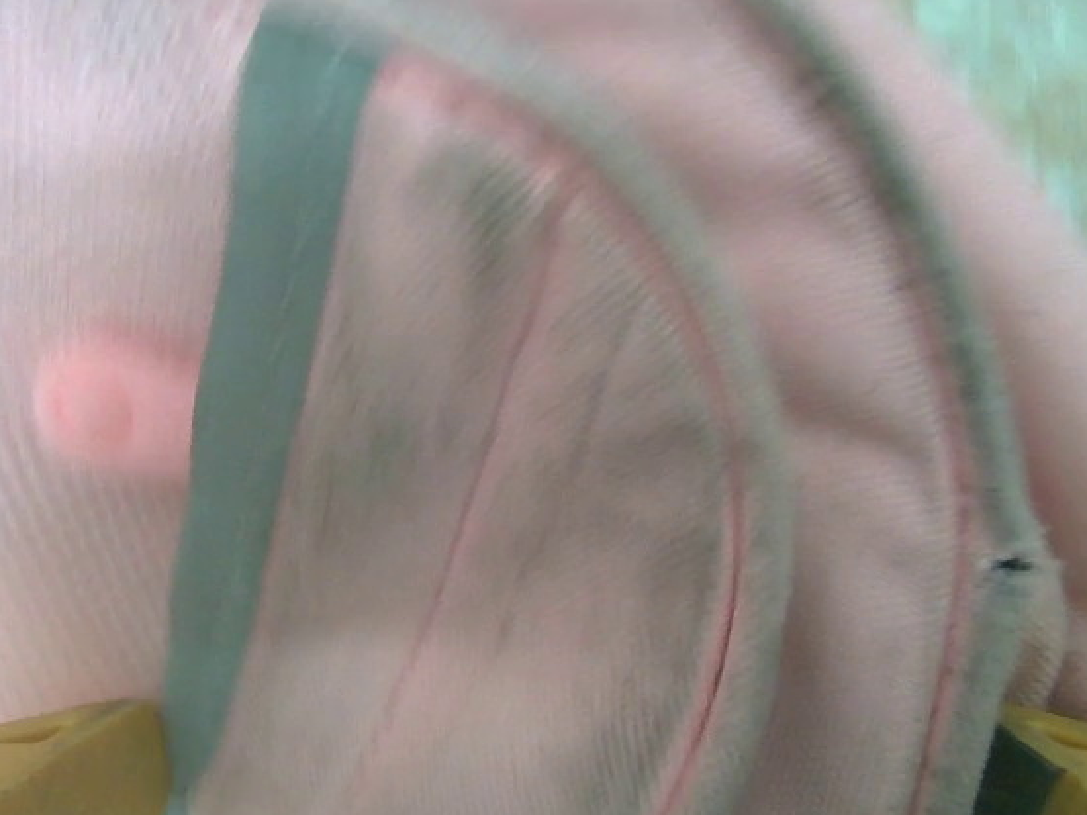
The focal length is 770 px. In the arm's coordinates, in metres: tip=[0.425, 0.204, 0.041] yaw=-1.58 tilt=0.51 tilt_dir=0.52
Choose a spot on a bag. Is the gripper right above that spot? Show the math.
Bag: pixel (594, 578)
Spot straight below the gripper: (545, 734)
Offset right in the image ≈ 0.008 m
Offset up in the image ≈ 0.021 m
Image right, in the arm's axes = (cos(yaw), sin(yaw)) = (cos(-1.58), sin(-1.58)) = (-0.009, -1.000)
Image up, in the arm's axes = (-sin(yaw), cos(yaw)) = (1.000, -0.009)
Move = offset right × image right + offset up × image up = 0.008 × (-0.009, -1.000) + 0.021 × (1.000, -0.009) = (0.021, -0.008) m
Goal = tip + move = (0.425, 0.204) + (0.021, -0.008) = (0.446, 0.196) m
Distance to move = √(0.021² + (-0.008)²) = 0.022 m
Lined up (within 0.02 m)? 0.022 ≥ 0.02, so no
